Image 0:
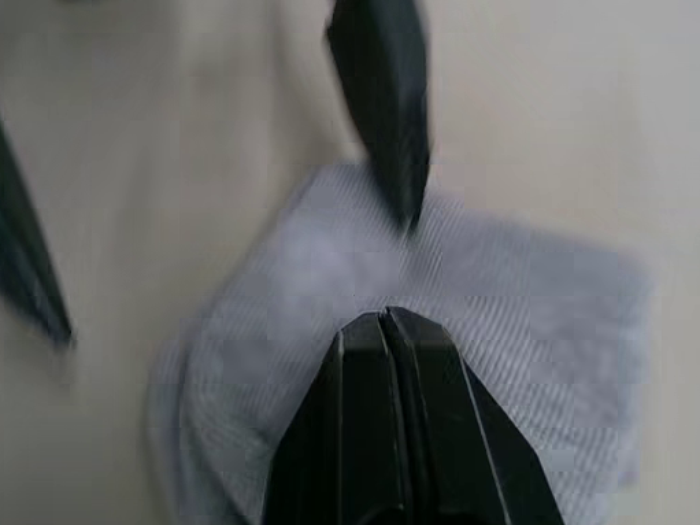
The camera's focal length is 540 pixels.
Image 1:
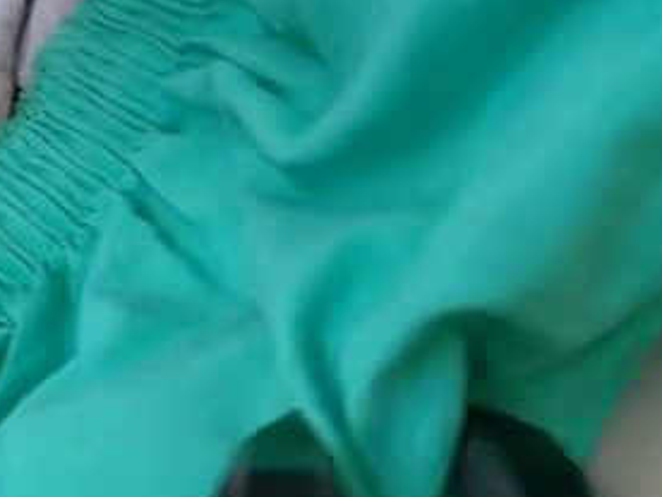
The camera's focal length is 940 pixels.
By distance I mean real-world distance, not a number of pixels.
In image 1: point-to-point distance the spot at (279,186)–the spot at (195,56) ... 5.2 cm
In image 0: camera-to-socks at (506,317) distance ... 10.6 cm
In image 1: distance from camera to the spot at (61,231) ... 17.3 cm
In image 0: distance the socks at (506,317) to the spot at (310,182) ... 6.6 cm
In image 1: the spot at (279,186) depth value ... 12.1 cm
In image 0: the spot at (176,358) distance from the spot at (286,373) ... 2.7 cm
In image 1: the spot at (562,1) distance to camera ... 8.8 cm
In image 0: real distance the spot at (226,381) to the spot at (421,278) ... 5.0 cm
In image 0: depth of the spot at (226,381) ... 9.1 cm
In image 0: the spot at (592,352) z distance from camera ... 10.5 cm
